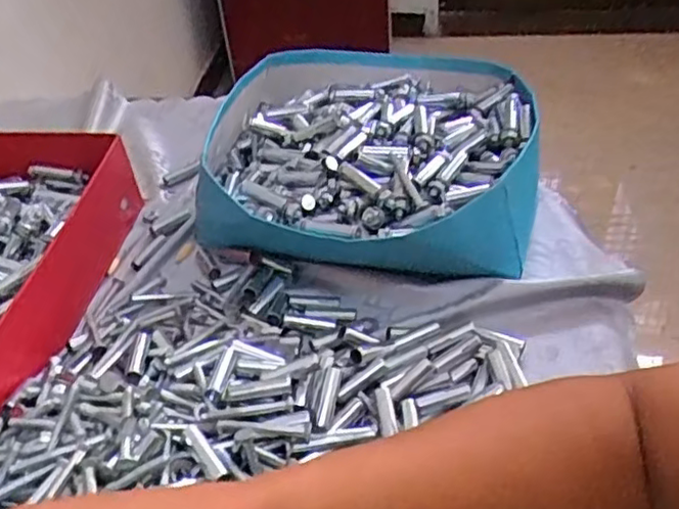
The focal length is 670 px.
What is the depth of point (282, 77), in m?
0.562
